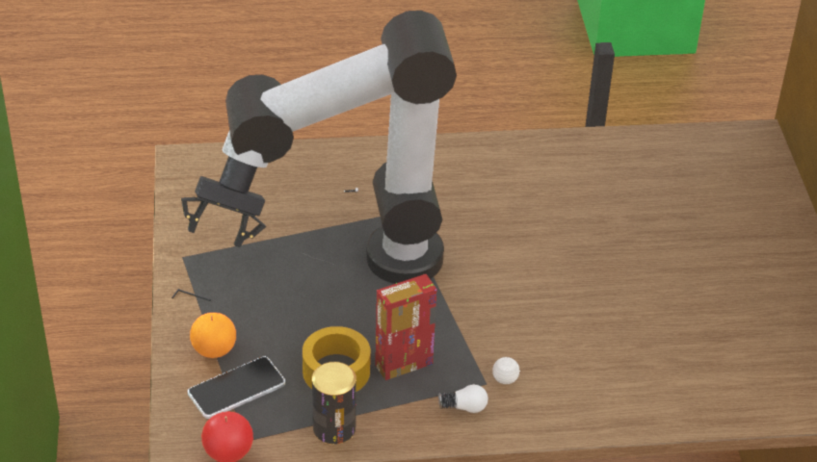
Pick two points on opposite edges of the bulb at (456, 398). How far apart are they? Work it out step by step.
Physical span ≈ 7.5 cm
Endpoints: (438, 398), (487, 398)
Apparent span = 487 - 438 = 49 px
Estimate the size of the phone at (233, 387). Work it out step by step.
Physical span ≈ 14.1 cm
Endpoints: (196, 404), (276, 370)
Apparent span = √((276 - 196)² + (404 - 370)²) = 87 px
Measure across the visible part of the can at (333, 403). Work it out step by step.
Physical span ≈ 6.4 cm
Endpoints: (312, 403), (355, 403)
Apparent span = 355 - 312 = 43 px
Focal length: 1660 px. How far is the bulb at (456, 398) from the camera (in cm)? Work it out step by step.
Distance = focal length · physical span / apparent span = 1660 · 7.5 / 49 = 254.1 cm
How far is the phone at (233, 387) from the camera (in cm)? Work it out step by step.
Distance = focal length · physical span / apparent span = 1660 · 14.1 / 87 = 269.0 cm
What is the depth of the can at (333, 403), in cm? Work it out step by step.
Distance = focal length · physical span / apparent span = 1660 · 6.4 / 43 = 247.1 cm
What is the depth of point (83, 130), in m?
4.28
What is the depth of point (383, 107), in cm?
438.0
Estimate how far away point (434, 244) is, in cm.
284.0
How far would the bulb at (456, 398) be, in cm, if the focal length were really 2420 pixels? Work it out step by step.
Distance = focal length · physical span / apparent span = 2420 · 7.5 / 49 = 370.4 cm
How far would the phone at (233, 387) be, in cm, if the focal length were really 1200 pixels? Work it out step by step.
Distance = focal length · physical span / apparent span = 1200 · 14.1 / 87 = 194.5 cm
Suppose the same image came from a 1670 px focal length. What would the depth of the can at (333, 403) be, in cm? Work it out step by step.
Distance = focal length · physical span / apparent span = 1670 · 6.4 / 43 = 248.6 cm
